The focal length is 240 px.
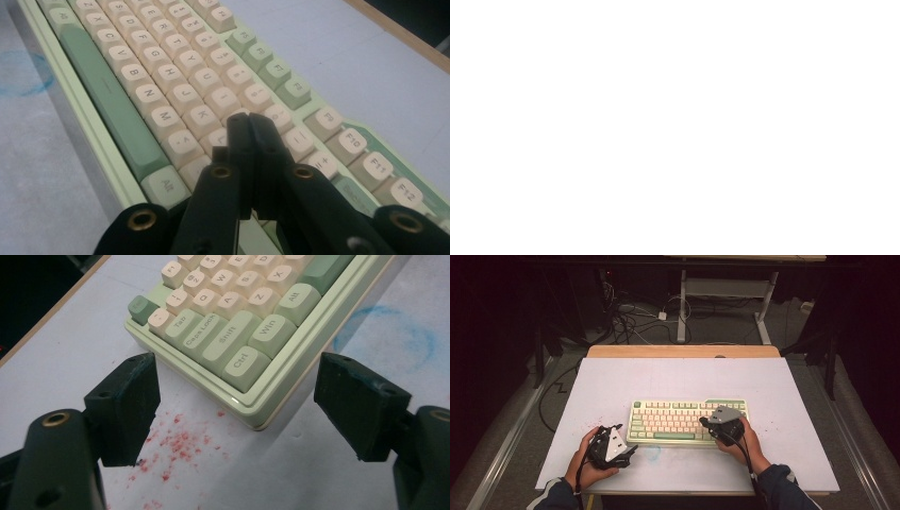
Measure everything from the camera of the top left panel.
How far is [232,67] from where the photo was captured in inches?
6.52

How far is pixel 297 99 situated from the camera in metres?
0.155

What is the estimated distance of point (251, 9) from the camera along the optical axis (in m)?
0.275

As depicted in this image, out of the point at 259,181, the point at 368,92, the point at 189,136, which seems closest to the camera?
the point at 259,181

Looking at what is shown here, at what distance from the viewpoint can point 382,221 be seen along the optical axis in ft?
0.192

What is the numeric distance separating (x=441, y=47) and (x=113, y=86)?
62.91 inches

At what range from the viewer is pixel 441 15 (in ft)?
3.783

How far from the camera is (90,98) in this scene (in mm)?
143

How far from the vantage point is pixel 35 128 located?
0.478 feet

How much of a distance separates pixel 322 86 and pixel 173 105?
147mm

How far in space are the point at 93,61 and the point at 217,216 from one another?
134mm

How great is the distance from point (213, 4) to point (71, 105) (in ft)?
0.419

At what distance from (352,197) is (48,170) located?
0.157m

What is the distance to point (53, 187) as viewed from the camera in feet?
0.426

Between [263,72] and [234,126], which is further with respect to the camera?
[263,72]

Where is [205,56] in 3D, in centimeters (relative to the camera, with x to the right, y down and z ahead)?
(-1.3, -4.9, 16.9)

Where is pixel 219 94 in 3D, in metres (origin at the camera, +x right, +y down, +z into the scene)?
(-0.003, -0.020, 0.150)

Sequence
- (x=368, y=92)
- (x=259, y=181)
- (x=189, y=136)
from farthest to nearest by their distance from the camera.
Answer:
(x=368, y=92) > (x=189, y=136) > (x=259, y=181)

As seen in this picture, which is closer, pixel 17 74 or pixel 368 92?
pixel 17 74

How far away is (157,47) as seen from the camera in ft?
0.535

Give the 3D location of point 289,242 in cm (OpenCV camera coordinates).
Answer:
(1.9, 3.3, 7.1)

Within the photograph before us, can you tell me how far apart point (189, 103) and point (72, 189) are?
3.08 inches

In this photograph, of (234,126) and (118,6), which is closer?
(234,126)
